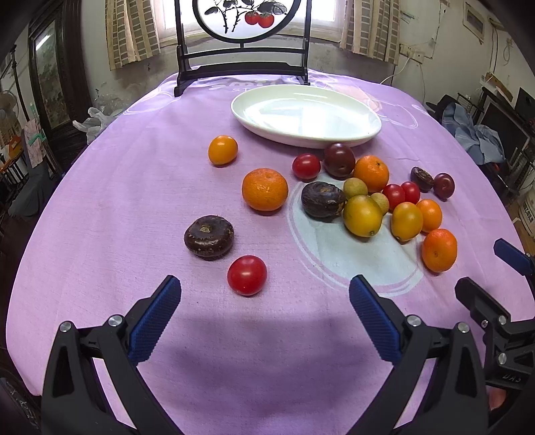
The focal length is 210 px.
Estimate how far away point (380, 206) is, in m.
0.186
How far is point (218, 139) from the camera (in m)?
0.232
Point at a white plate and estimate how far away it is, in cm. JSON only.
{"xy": [298, 115], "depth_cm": 32.8}
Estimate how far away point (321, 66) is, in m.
0.898
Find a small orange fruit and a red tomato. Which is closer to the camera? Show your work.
Small orange fruit: at (370, 168), depth ≈ 20.4 cm
Red tomato: at (247, 272), depth ≈ 14.0 cm
Compare the depths: 14.0 < 20.4
Closer to the camera: red tomato
